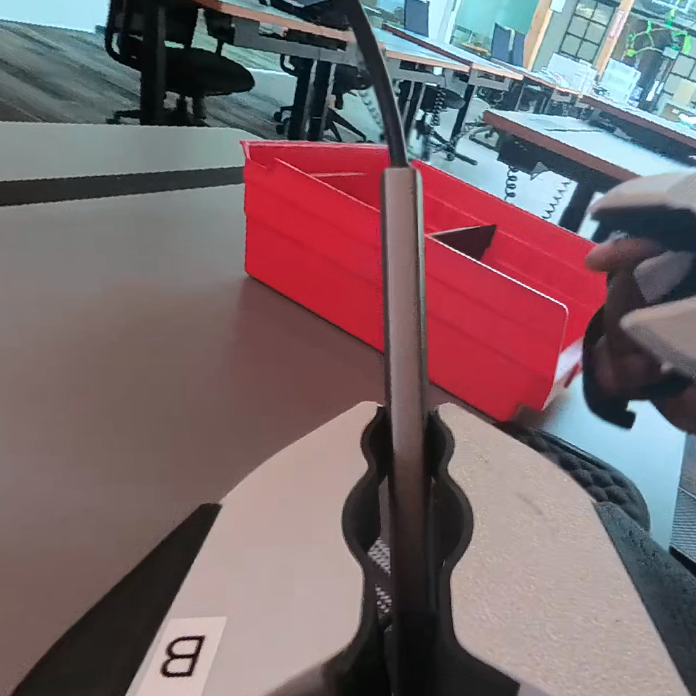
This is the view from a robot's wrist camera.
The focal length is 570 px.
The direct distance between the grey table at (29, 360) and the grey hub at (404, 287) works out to 298 mm.
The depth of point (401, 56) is 3361 mm.
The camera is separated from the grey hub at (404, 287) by 119 mm.
